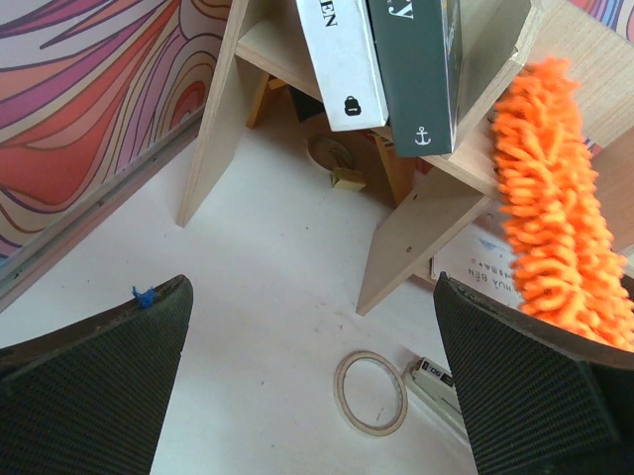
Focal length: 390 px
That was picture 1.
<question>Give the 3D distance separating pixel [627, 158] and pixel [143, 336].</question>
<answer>Roughly 46.6 centimeters in a straight line.</answer>
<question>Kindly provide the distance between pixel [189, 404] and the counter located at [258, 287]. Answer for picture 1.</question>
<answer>It comes to 15.1 centimeters.</answer>
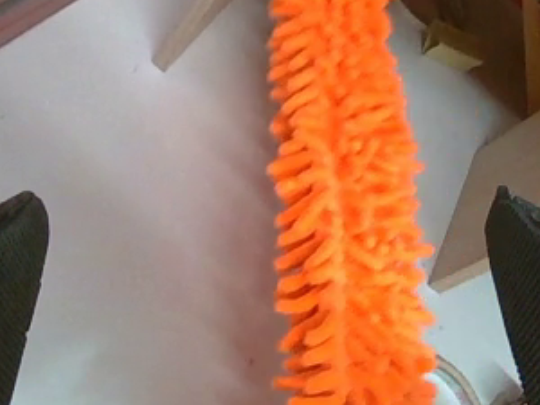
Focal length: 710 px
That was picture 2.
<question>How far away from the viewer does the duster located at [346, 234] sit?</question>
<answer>About 35.6 centimeters from the camera.</answer>
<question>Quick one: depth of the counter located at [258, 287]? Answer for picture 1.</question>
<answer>Maybe 46.8 centimeters.</answer>
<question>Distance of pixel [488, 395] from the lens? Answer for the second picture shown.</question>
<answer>Its depth is about 50.6 centimeters.</answer>
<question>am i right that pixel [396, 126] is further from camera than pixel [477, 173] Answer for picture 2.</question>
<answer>nope</answer>
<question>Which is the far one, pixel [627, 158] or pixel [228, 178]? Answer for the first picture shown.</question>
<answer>Pixel [228, 178], it's more distant.</answer>
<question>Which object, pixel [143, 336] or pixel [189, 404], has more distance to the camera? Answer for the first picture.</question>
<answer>It's pixel [189, 404].</answer>
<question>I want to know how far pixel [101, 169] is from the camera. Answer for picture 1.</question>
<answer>The camera is 49.8 centimeters from pixel [101, 169].</answer>
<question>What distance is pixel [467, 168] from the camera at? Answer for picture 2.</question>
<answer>Close to 59.4 centimeters.</answer>
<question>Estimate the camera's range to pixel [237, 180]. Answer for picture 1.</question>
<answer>It's about 55.6 centimeters away.</answer>
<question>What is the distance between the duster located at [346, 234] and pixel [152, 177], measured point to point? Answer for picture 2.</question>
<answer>They're about 14.9 centimeters apart.</answer>
